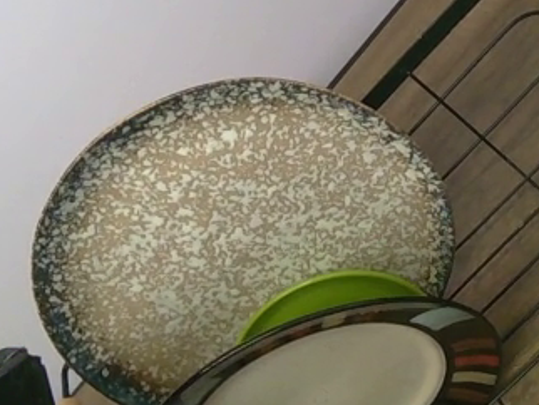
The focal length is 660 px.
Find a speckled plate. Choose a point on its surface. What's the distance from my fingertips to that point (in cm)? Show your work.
Where the fingertips would meet: at (350, 389), depth ≈ 9.5 cm
Speckled plate: at (240, 188), depth ≈ 41.6 cm
Ahead = object depth − fingertip depth = 41.6 − 9.5 = 32.1 cm
Right of the fingertips ≈ -6.5 cm
Down from the fingertips ≈ -1.3 cm
Total distance = √(ahead² + right² + down²) = √(32.1² + (-6.5)² + (-1.3)²) = 32.8 cm
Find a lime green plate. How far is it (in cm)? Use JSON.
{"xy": [337, 288], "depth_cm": 42.5}
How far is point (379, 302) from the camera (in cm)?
34.8
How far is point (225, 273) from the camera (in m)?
0.44
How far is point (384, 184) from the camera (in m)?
0.44
